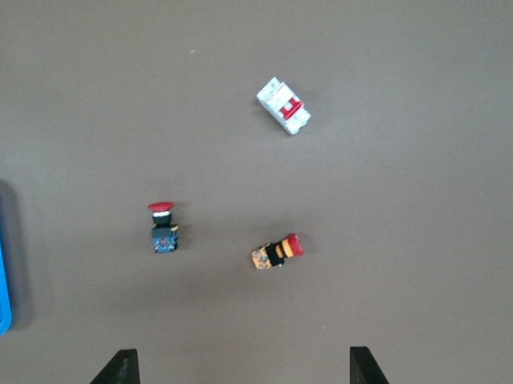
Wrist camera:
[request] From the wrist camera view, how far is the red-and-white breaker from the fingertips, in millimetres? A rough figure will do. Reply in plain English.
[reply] 399 mm.
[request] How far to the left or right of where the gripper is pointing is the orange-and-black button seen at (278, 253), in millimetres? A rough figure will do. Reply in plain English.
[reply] 30 mm right, approximately.
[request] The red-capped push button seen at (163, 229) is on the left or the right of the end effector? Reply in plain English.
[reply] That's left.
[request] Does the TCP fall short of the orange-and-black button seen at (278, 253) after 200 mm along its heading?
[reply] Yes
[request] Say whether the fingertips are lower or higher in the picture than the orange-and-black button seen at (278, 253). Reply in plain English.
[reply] The fingertips are lower in the picture.
